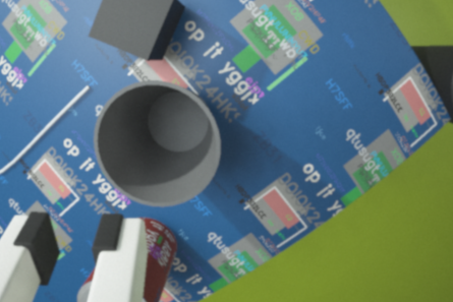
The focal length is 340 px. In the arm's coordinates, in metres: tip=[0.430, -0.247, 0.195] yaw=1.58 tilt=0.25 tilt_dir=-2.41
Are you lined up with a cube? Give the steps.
Cube: at (136, 18)
Spot straight below the gripper: (180, 122)
Error right in the image ≈ -0.024 m
Error up in the image ≈ 0.093 m
Image right, in the arm's axes = (cos(yaw), sin(yaw)) = (cos(1.58), sin(1.58)) = (-0.009, 1.000)
Image up, in the arm's axes = (-sin(yaw), cos(yaw)) = (-1.000, -0.009)
Move = error right · image right + error up · image up = -0.024 · (-0.009, 1.000) + 0.093 · (-1.000, -0.009) = (-0.093, -0.025) m
Target = tip + move = (0.430, -0.247) + (-0.093, -0.025) = (0.337, -0.272) m
Length of the move = √((-0.093)² + (-0.025)²) = 0.096 m
Lined up (within 0.02 m)? 0.096 ≥ 0.02, so no
